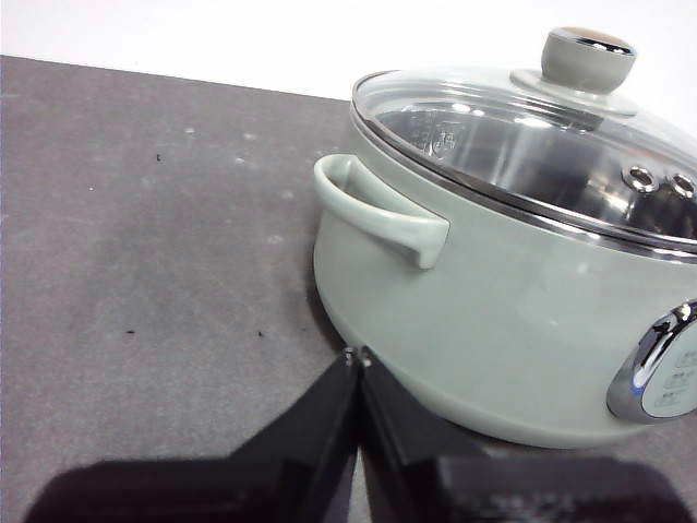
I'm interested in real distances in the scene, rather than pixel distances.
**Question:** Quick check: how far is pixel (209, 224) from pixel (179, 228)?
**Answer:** roughly 1.0in

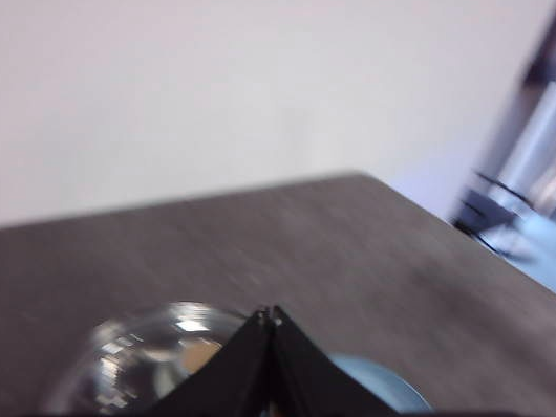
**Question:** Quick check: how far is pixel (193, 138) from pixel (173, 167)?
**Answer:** roughly 2.7in

